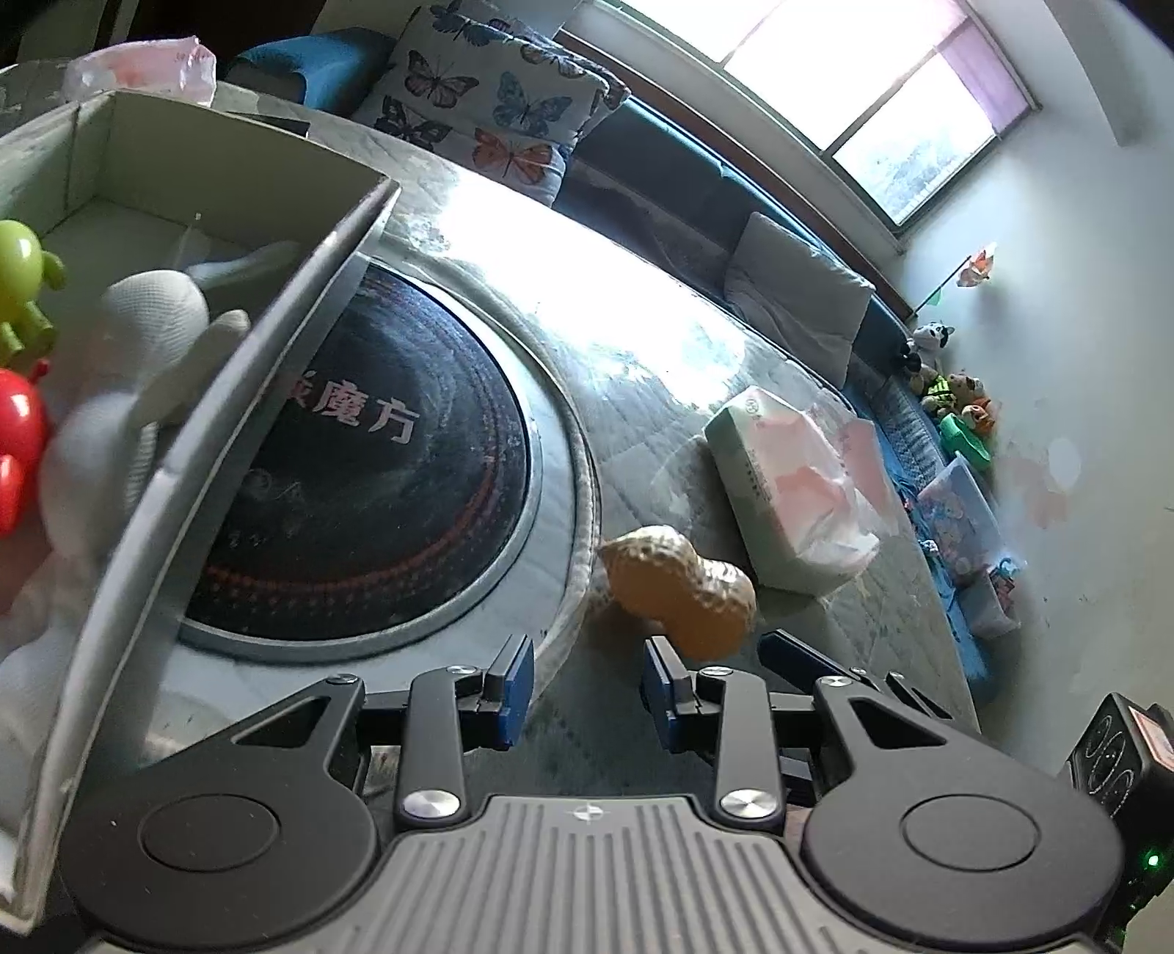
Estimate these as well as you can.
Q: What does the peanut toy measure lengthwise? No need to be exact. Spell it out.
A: seventy millimetres
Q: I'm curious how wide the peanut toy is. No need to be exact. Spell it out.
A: thirty-five millimetres
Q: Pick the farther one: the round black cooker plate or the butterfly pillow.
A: the butterfly pillow
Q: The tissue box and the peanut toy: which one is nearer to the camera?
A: the peanut toy
